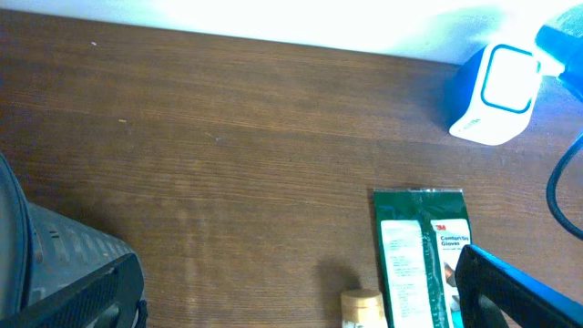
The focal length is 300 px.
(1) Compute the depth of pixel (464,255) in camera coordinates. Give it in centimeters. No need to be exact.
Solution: 8 cm
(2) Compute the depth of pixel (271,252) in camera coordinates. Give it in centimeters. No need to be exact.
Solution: 37 cm
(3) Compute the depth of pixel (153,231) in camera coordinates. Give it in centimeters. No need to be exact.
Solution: 36 cm
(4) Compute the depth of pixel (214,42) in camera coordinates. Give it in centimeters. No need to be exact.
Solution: 45 cm
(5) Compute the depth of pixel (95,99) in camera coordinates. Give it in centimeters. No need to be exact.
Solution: 40 cm
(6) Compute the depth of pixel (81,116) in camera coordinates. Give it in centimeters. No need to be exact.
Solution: 39 cm
